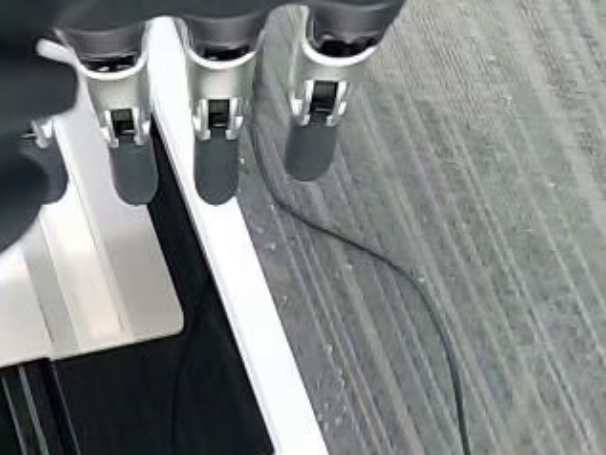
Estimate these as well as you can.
Can you tell how far the surface at (184, 228) is from the camera? (in mm) 632
Can you tell how far the surface at (127, 236) is from the camera? (in mm) 534
Can you tell how far the surface at (457, 364) is from the camera? (in mm) 618
Can you tell how far the surface at (455, 65) is from the camera? (in mm) 625
Can you tell how far the surface at (232, 421) is from the camera? (in mm) 597
Can you tell how far the surface at (64, 274) is from the camera? (in mm) 443
Depth to the surface at (589, 385), please. (in mm) 581
Distance from the surface at (64, 274) to the surface at (455, 65)? (in mm) 415
